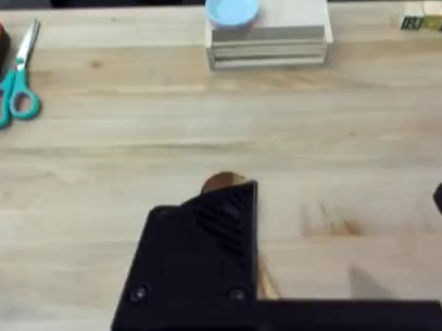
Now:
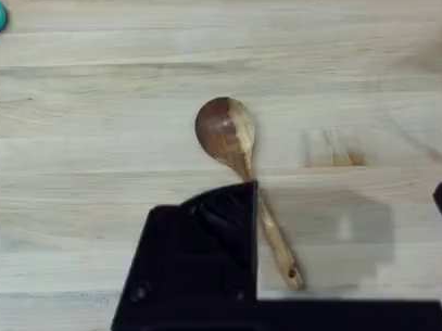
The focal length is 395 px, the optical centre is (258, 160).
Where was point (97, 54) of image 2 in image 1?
[115, 137]
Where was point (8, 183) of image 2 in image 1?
[14, 252]
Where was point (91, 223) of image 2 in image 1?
[91, 291]
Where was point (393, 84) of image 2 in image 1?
[382, 162]
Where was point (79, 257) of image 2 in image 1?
[74, 328]
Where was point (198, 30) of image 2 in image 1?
[206, 118]
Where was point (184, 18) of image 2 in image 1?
[194, 108]
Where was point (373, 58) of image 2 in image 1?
[361, 140]
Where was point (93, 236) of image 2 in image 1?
[91, 305]
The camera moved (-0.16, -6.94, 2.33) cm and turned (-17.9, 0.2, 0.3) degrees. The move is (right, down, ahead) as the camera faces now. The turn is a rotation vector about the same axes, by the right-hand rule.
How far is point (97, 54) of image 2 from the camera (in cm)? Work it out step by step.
Same point in image 1: (115, 137)
Lens distortion: small
With the camera's turn undone = (115, 137) rotated by (17.9, -0.2, -0.3) degrees = (103, 7)
Parallax in y = 7 − 54 = -47 px
Pixels from centre = 7 − 160 = -153 px
Depth = (focal length × move down − pixels from centre × move ahead) / parallax = (395 × (-6.94) − (-153) × 2.33) / (-47) = (-2741.3 − (-356.49)) / (-47) = -2384.81 / (-47) = 50.7 cm
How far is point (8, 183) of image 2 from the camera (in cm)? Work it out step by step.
Same point in image 1: (14, 252)
Lens distortion: small
With the camera's turn undone = (14, 252) rotated by (17.9, -0.2, -0.3) degrees = (18, 128)
Parallax in y = 128 − 183 = -55 px
Pixels from centre = 128 − 160 = -32 px
Depth = (focal length × move down − pixels from centre × move ahead) / parallax = (395 × (-6.94) − (-32) × 2.33) / (-55) = (-2741.3 − (-74.56)) / (-55) = -2666.74 / (-55) = 48.5 cm
